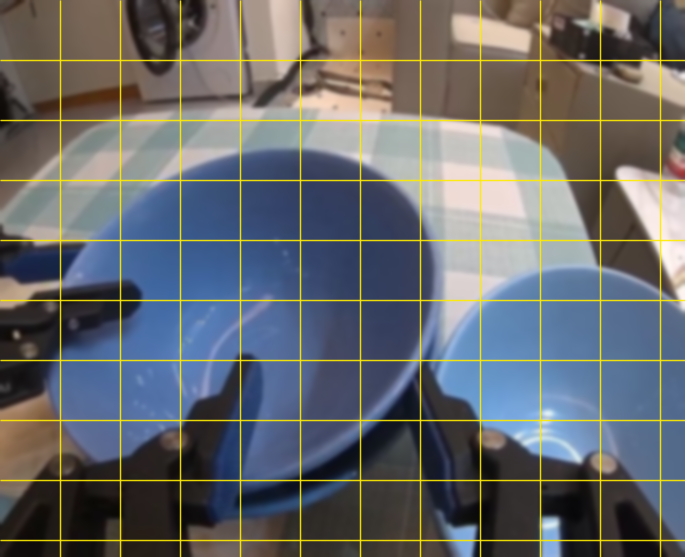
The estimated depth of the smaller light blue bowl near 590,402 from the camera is 179 millimetres.
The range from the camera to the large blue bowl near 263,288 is 210 millimetres.
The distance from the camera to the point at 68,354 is 133 millimetres.
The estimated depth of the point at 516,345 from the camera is 173 millimetres.
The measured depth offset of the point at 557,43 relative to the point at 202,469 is 531 millimetres.
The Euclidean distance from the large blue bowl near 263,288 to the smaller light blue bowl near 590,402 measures 197 millimetres.
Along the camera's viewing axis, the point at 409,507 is 177 millimetres out.
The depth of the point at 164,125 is 477 millimetres.
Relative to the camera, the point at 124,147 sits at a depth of 446 millimetres.
